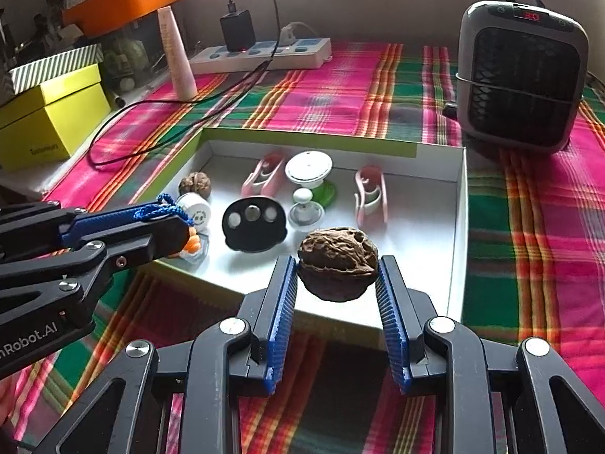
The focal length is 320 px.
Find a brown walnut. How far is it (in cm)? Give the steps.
Position in the image: (335, 252)
Endpoints: (298, 265), (377, 265)
Size in the image = 377 - 298 = 79 px
Real size ≈ 2.8 cm
Distance from the camera = focal length * real size / size in the image = 320 * 2.8 / 79 = 11.3 cm
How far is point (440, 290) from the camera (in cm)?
18.3
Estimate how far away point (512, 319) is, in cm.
16.0
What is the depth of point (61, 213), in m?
0.115
